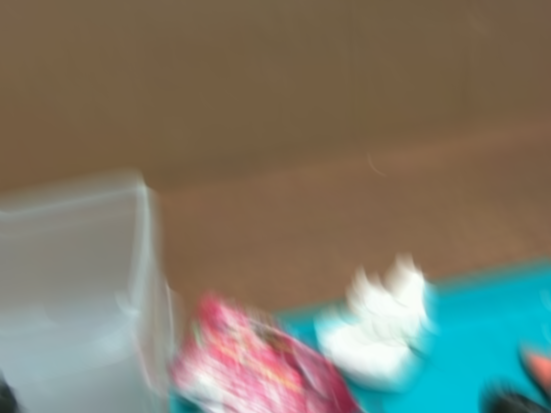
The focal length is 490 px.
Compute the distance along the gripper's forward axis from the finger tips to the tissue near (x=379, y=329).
The tissue near (x=379, y=329) is 0.165 m ahead.

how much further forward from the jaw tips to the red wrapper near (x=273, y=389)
Approximately 0.141 m.

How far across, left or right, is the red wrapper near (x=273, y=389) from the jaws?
It comes to 0.013 m to the right.

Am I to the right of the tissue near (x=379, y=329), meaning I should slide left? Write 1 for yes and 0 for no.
0

